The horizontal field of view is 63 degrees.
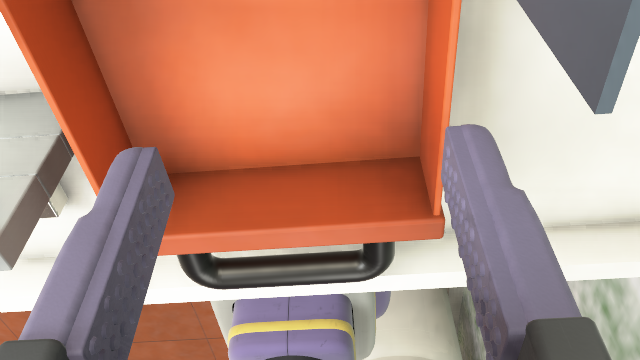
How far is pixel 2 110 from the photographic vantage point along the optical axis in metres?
0.242

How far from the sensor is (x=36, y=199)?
20.4 centimetres

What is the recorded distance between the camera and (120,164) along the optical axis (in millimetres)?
121

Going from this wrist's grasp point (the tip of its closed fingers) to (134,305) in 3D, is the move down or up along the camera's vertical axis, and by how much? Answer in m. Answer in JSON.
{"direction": "down", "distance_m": 0.031}

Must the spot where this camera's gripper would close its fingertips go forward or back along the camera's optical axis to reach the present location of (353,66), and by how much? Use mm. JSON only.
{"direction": "forward", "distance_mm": 85}

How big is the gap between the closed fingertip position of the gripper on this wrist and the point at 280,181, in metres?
0.114

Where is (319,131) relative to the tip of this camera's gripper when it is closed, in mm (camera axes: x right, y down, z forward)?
(4, -18, 108)

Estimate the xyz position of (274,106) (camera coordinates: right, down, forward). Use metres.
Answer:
(-0.020, -0.032, 0.229)

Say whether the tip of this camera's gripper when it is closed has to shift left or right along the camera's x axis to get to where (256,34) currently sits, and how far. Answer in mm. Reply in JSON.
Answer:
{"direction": "left", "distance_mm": 21}

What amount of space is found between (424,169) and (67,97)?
14.9 centimetres

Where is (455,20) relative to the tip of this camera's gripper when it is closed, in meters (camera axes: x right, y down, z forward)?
(0.046, -0.045, 0.031)

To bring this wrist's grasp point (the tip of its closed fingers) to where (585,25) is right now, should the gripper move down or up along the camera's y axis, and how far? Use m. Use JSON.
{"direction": "up", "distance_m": 0.024}

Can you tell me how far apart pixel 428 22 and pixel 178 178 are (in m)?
0.135

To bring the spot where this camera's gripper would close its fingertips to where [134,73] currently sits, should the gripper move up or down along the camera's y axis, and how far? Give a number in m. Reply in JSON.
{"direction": "up", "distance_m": 0.040}

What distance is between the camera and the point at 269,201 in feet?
0.768

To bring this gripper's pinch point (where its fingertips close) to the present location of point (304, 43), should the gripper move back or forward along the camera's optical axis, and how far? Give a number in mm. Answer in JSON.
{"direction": "forward", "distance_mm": 78}

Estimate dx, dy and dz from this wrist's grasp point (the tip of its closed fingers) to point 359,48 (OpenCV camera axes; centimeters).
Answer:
(2.0, -4.8, 8.0)

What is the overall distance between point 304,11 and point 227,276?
0.132 m

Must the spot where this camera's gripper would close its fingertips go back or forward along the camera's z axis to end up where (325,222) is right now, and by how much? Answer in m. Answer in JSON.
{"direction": "forward", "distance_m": 0.091}

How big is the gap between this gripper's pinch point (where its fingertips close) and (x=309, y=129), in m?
0.108
